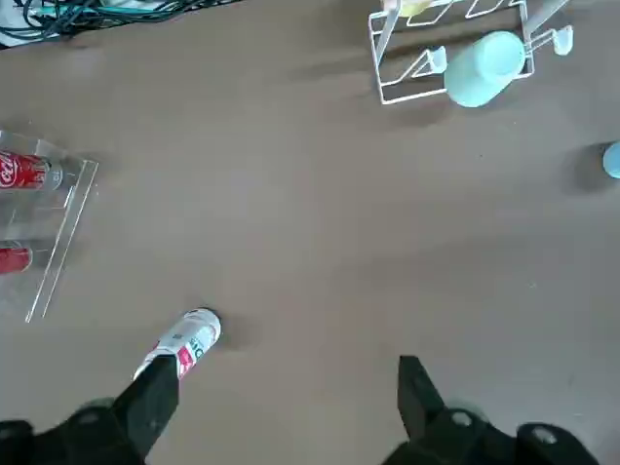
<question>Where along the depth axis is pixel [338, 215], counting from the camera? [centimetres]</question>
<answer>60.5 centimeters.</answer>
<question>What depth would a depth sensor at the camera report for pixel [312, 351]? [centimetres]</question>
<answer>62.6 centimeters.</answer>
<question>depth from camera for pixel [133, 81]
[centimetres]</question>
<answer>60.2 centimeters.</answer>
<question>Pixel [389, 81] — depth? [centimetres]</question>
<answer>58.2 centimeters.</answer>
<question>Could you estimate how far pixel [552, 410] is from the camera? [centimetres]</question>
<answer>61.6 centimeters.</answer>
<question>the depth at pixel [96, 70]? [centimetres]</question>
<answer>60.3 centimeters.</answer>
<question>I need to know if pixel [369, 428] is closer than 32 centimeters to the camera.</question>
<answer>No.</answer>
